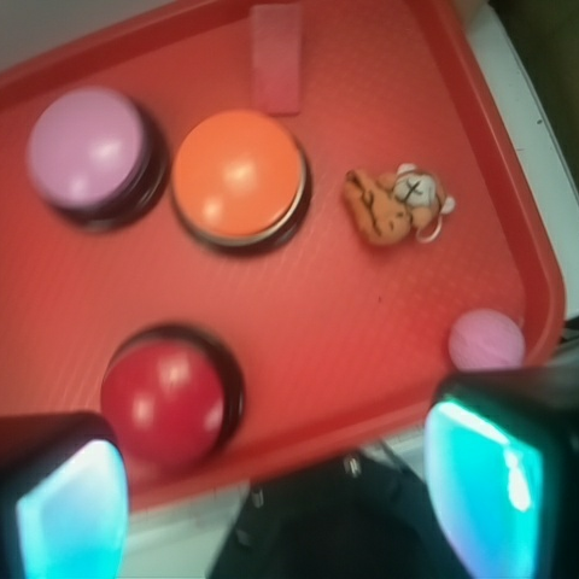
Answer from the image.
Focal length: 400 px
Query: Someone wants to drag the red tray at pixel (335,322) to the orange button. Do they drag it right or left in the picture?
Result: left
Query: Which side of the image would the pink knitted ball move toward on its way to the orange button, the left or the right?
Result: left
Query: As seen in the frame, should the orange button be carried up or down to reach the pink knitted ball?
Result: down
Query: Is the orange button too wide for the fingers, given they open to 4.4 centimetres? Yes or no?
Result: Yes
Query: Picture-wise, does getting the red tray at pixel (335,322) to the orange button require moving it down or up?
Result: up
